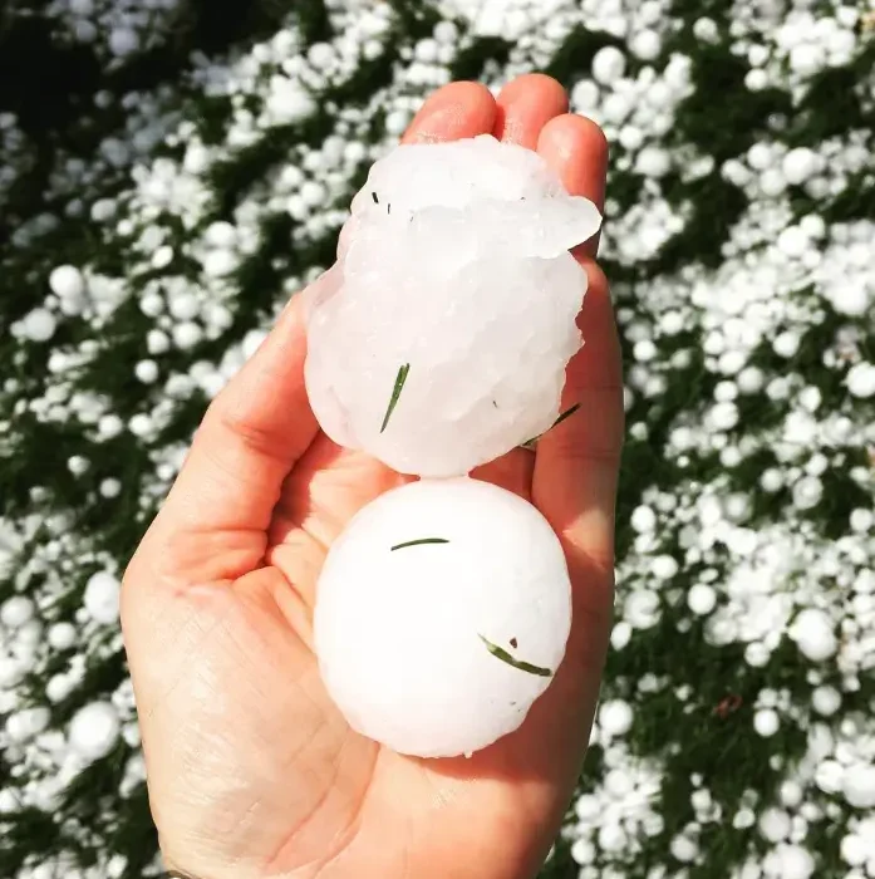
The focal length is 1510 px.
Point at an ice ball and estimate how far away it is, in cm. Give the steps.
Position in the image: (448, 307)
Endpoints: (391, 465), (509, 146)
Size in pixels = sqrt((509 - 391)^2 + (465 - 146)^2) = 340 px
Physical size: about 6.7 cm
Distance from the camera = focal length * physical size / size in pixels = 1510 * 6.7 / 340 = 29.8 cm
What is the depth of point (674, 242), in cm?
41.0
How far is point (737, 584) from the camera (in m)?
0.383
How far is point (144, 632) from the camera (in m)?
0.312
